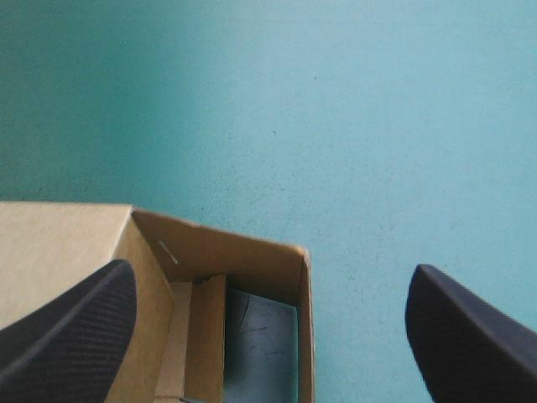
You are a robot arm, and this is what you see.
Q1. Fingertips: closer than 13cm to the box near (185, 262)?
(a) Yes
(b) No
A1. (b) No

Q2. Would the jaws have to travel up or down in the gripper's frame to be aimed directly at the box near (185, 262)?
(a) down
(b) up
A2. (a) down

